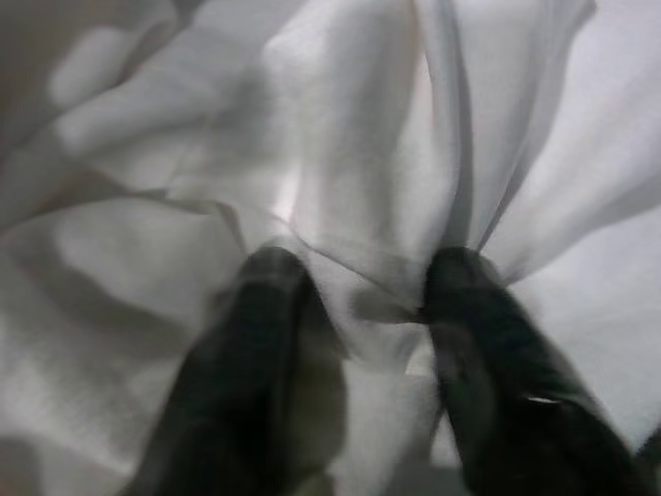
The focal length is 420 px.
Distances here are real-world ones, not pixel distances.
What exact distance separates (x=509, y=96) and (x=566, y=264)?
39 millimetres

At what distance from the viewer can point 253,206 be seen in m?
0.092

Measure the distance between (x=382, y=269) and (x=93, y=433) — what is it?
5.5 cm

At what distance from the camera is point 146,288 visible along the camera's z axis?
0.083 metres

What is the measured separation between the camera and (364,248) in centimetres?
8.1

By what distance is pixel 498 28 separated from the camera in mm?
81

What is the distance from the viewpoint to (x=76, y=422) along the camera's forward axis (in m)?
0.061

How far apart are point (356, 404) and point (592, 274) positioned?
0.193 feet

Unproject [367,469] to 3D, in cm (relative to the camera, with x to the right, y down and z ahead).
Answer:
(0.6, 4.1, 7.8)

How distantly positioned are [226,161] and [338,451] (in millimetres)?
63

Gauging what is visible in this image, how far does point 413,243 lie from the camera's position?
3.27 inches

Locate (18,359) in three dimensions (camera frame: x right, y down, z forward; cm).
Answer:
(-4.7, 1.6, 6.1)

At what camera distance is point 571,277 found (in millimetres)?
93

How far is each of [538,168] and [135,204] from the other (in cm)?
8.6

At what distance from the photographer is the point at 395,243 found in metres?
0.082

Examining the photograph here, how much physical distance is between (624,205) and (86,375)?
0.354 ft

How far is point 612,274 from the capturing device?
0.297 feet

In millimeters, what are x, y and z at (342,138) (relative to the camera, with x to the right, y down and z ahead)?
(1, -21, 78)
